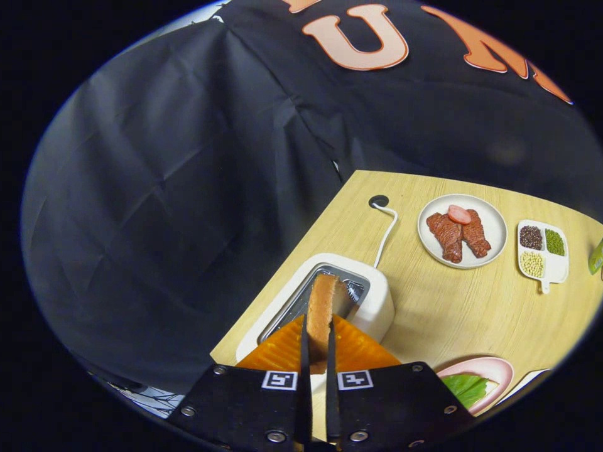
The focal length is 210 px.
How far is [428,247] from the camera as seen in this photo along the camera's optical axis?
34.5cm

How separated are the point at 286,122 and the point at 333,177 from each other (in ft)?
1.273

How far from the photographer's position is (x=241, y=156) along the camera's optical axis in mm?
744

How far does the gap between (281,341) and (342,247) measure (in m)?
0.385

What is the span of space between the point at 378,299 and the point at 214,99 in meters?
0.852

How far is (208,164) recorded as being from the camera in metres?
0.664

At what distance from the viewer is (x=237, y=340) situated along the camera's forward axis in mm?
415

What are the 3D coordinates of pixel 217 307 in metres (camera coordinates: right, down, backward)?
(-0.383, 0.408, -0.792)

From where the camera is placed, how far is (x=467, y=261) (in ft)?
0.946

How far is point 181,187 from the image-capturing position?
0.624 meters

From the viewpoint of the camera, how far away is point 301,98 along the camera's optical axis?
0.724 meters

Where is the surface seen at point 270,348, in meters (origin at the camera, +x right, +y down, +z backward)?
(-0.019, 0.075, -0.092)

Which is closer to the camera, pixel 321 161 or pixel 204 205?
pixel 204 205

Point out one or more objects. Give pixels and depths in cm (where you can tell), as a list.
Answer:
- white divided dish (558, 267)
- light wooden table (464, 314): 23.2 cm
- pink plate (492, 366)
- white toaster (373, 301): 18.7 cm

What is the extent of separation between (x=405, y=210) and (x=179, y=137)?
75.6 centimetres

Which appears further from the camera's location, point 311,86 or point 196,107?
point 311,86

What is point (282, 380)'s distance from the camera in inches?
2.30
